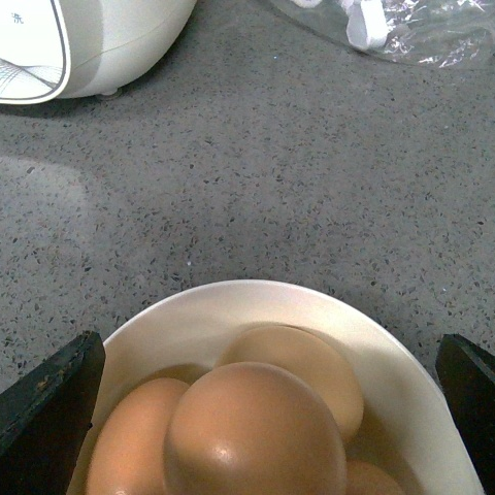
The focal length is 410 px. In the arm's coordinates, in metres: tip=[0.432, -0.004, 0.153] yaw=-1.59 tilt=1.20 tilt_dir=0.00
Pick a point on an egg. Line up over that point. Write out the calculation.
Egg: at (251, 432)
Where the gripper would land: (258, 429)
Error right in the picture ≈ -0.004 m
Error up in the picture ≈ -0.023 m
Picture right, in the arm's axes = (cos(yaw), sin(yaw)) = (cos(-1.59), sin(-1.59)) = (-0.019, -1.000)
Picture up, in the arm's axes = (-sin(yaw), cos(yaw)) = (1.000, -0.019)
Move = error right * picture right + error up * picture up = -0.004 * (-0.019, -1.000) + (-0.023) * (1.000, -0.019) = (-0.023, 0.004) m
New position = tip + move = (0.432, -0.004) + (-0.023, 0.004) = (0.409, 0.000) m
Distance to move = sqrt((-0.023)^2 + 0.004^2) = 0.023 m
Already lined up (within 0.02 m)? 0.023 >= 0.02, so no
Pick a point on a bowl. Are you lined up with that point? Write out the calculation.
Bowl: at (408, 435)
Where the gripper would land: (258, 429)
Error right in the picture ≈ 0.044 m
Error up in the picture ≈ -0.011 m
Picture right, in the arm's axes = (cos(yaw), sin(yaw)) = (cos(-1.59), sin(-1.59)) = (-0.019, -1.000)
Picture up, in the arm's axes = (-sin(yaw), cos(yaw)) = (1.000, -0.019)
Move = error right * picture right + error up * picture up = 0.044 * (-0.019, -1.000) + (-0.011) * (1.000, -0.019) = (-0.012, -0.044) m
New position = tip + move = (0.432, -0.004) + (-0.012, -0.044) = (0.420, -0.048) m
Distance to move = sqrt((-0.012)^2 + (-0.044)^2) = 0.046 m
Lined up (within 0.02 m)? 0.046 >= 0.02, so no
